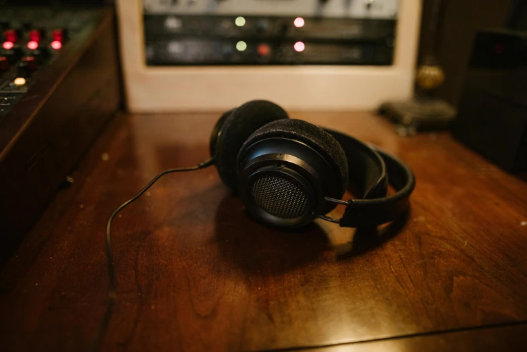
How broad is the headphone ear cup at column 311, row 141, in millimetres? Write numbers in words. eighty-one millimetres
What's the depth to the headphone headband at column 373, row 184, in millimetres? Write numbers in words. five hundred fifty millimetres
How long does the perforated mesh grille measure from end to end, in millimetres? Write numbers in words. fifty-two millimetres
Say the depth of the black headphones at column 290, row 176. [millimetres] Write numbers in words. four hundred sixty-seven millimetres
